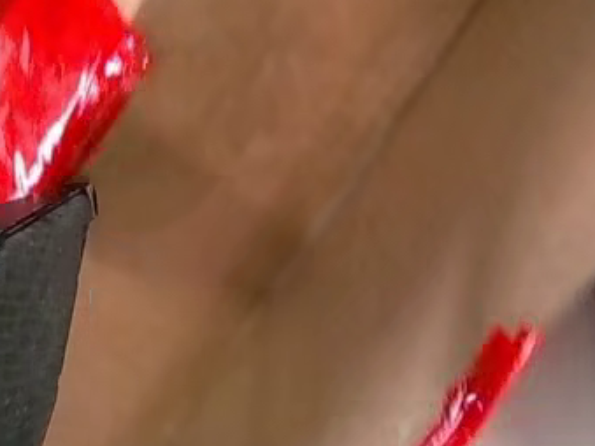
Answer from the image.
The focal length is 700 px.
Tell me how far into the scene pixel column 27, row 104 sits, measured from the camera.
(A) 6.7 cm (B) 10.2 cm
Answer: B
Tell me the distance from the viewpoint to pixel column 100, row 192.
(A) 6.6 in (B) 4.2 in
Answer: B
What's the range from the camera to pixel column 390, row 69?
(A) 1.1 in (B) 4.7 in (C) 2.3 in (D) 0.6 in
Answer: B
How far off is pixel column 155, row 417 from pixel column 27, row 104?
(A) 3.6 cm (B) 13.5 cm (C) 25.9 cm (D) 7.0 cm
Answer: D
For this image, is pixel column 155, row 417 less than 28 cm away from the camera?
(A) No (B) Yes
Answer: B
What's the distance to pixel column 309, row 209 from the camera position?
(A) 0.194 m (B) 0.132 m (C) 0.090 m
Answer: B
